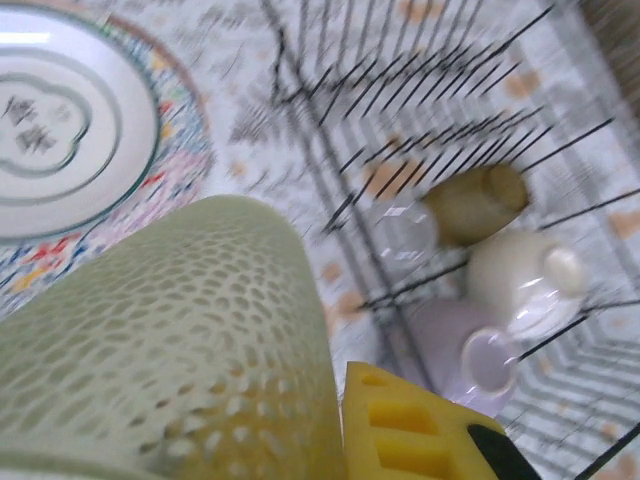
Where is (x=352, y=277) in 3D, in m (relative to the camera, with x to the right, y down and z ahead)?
(0.028, 0.036, 0.381)

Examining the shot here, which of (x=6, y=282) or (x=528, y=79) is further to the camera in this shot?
(x=528, y=79)

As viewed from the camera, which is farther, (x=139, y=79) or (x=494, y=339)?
(x=139, y=79)

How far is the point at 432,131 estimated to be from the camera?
1.536 feet

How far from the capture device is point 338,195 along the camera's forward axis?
40.2 centimetres

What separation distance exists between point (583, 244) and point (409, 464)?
545 mm

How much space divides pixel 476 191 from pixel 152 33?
1.144 feet

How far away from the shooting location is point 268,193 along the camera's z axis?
0.377m

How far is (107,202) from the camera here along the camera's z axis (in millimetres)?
313

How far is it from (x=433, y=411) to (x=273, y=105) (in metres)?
0.387

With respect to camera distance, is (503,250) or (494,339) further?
(503,250)

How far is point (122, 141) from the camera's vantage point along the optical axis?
33.0 centimetres

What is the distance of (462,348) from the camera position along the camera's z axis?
296 millimetres

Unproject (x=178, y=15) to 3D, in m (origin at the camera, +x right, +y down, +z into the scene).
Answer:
(-0.151, -0.234, 0.401)

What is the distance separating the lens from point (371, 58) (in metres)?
0.470

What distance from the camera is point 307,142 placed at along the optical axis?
0.408 m

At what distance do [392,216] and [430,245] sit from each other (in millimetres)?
37

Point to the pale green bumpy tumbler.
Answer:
(169, 339)
